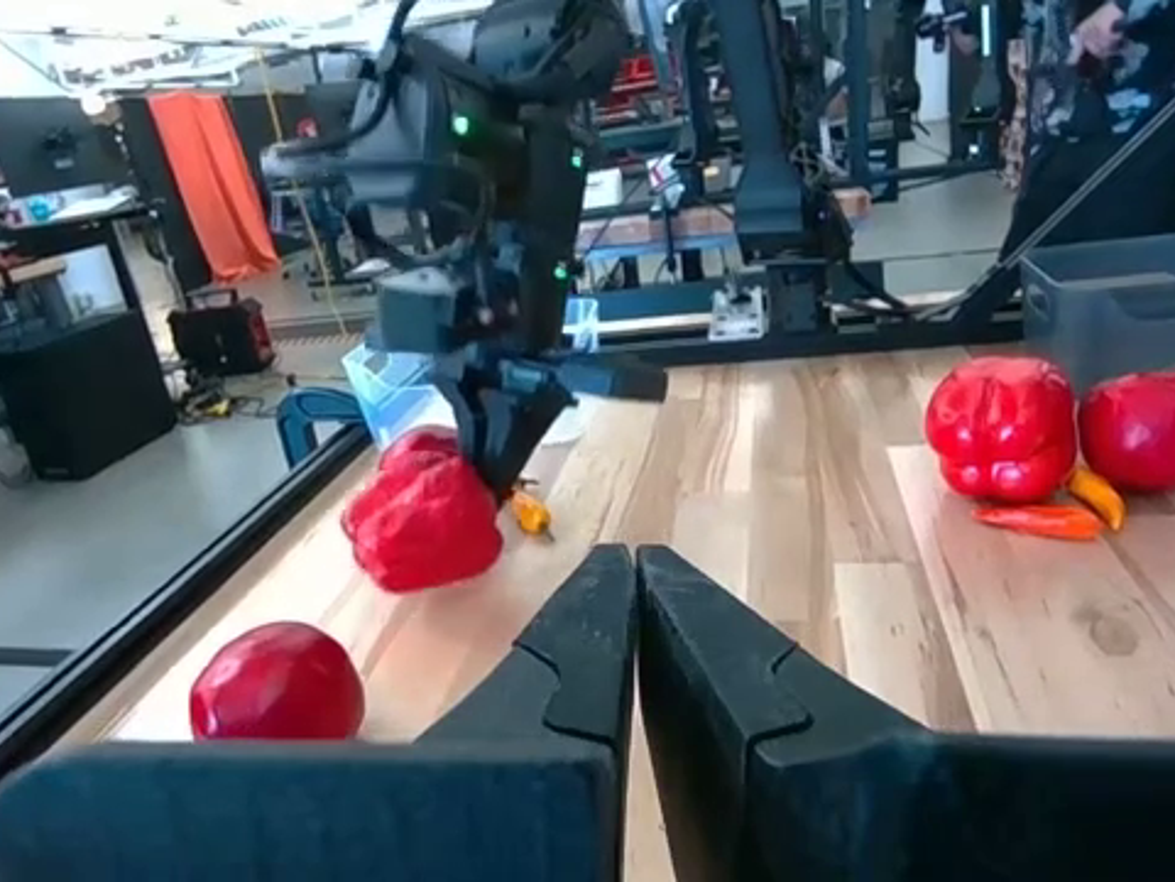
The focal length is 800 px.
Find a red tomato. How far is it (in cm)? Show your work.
Pixel: (275, 689)
Opposite edges: (197, 681), (361, 681)
Span in the image = 361 − 197 = 164 px
True span ≈ 6.3 cm
Distance = focal length × true span / span in the image = 800 × 6.3 / 164 = 30.7 cm
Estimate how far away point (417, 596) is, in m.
0.446
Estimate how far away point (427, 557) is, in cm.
41.5
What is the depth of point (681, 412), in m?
0.641
